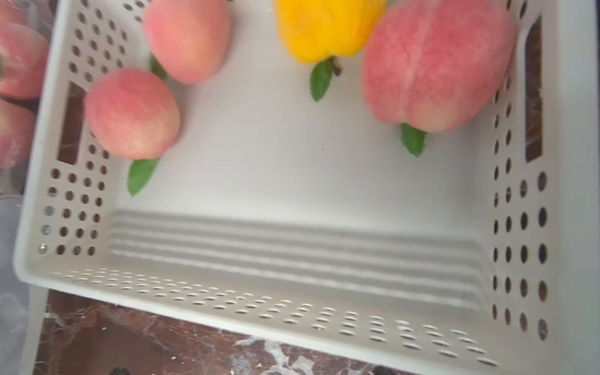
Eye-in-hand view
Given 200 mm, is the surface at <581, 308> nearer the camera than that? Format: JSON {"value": true}
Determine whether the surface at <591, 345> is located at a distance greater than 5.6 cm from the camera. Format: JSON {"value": true}
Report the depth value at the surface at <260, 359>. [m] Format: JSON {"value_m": 0.228}
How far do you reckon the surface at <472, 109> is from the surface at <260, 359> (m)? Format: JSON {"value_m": 0.213}
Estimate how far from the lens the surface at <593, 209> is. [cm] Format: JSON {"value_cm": 13.7}
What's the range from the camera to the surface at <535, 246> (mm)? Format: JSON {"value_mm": 156}
